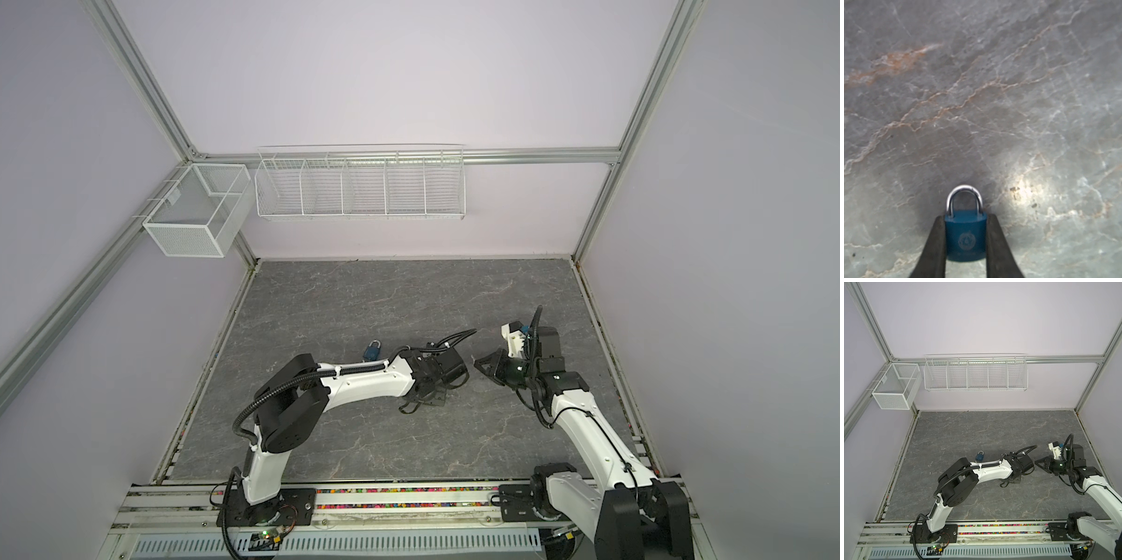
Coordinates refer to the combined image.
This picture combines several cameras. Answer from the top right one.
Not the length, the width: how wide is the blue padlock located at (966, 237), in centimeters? Roughly 2.2 cm.
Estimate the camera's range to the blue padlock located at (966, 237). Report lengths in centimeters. Roughly 8.5 cm.
